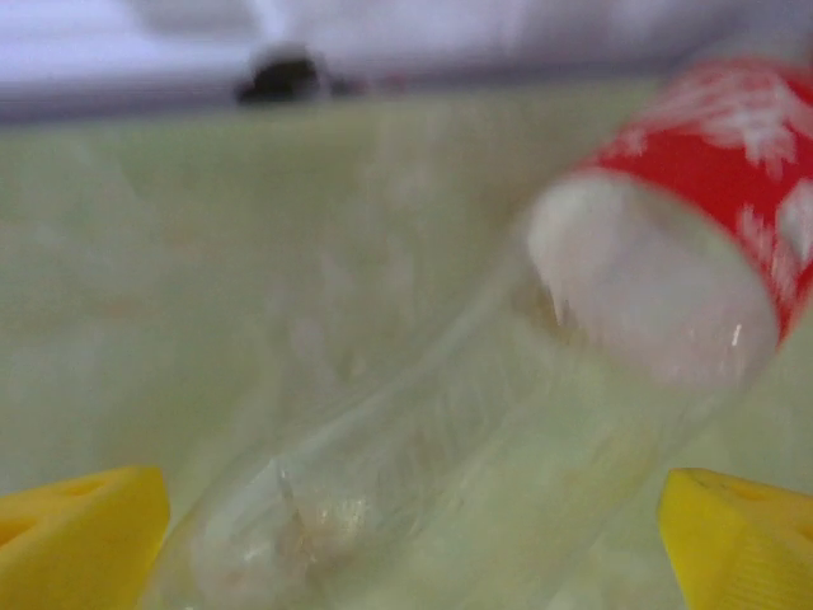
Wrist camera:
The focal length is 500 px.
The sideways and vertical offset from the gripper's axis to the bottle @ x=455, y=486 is 1.1 cm right and 3.2 cm down.
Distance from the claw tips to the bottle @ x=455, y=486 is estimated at 4.0 cm.
